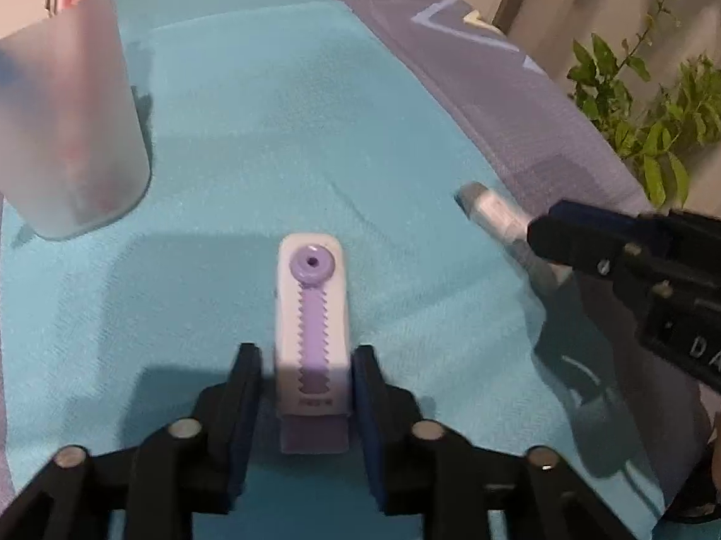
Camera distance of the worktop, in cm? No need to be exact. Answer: About 19 cm.
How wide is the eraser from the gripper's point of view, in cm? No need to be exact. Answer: About 2 cm.
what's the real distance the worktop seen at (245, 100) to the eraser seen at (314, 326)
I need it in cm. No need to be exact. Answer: About 13 cm.
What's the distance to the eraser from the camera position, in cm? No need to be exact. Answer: About 12 cm.
